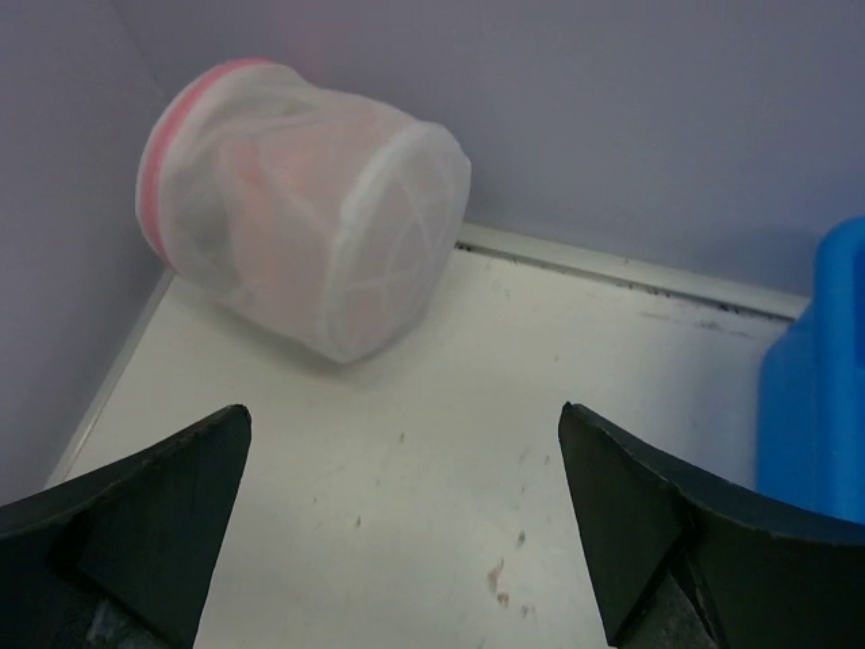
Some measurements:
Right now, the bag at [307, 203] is 0.171 m from the gripper tips.
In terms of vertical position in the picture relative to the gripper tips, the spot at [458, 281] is further up.
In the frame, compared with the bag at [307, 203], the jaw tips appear lower.
